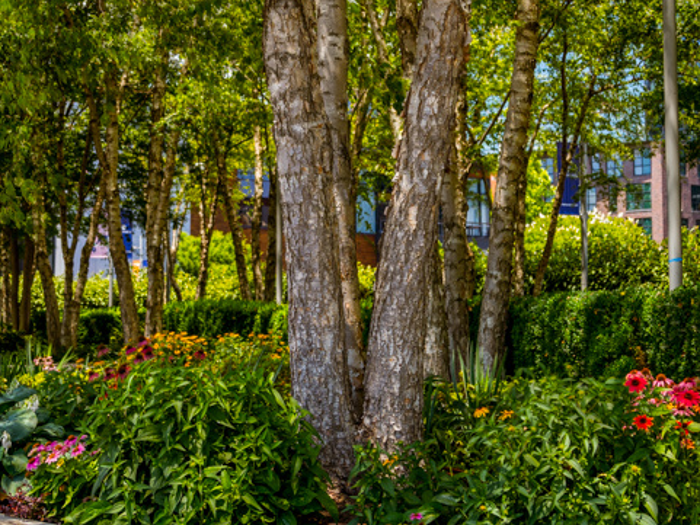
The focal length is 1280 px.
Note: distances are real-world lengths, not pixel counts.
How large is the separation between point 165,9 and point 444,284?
5357 mm

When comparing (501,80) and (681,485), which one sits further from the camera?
(501,80)

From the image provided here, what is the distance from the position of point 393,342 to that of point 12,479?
252 cm

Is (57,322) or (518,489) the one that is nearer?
(518,489)

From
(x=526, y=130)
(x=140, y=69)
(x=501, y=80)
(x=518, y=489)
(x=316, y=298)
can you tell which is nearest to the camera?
(x=518, y=489)

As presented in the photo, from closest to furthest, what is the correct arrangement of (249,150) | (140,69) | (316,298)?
1. (316,298)
2. (140,69)
3. (249,150)

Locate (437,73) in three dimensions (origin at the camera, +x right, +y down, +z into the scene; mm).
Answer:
(556, -1209, 8137)

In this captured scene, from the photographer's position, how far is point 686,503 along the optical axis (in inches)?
255

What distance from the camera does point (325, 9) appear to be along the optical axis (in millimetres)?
9794

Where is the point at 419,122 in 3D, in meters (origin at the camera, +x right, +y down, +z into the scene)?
(0.44, -0.89, 8.14)

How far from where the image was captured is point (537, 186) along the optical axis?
41766 mm

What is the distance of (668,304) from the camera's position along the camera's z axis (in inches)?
533

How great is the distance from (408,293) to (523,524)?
6.49ft

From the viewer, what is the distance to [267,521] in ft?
22.4

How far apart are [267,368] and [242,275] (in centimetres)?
1922

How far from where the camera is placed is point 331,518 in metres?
7.54

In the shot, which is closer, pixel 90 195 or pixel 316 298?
pixel 316 298

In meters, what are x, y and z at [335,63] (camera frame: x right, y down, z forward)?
(-0.11, -1.55, 9.88)

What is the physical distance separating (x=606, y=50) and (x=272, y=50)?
16191 millimetres

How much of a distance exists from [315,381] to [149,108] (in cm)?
1767

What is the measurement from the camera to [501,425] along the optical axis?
724 cm

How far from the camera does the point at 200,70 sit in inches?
543

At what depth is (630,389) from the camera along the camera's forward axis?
7.31 m
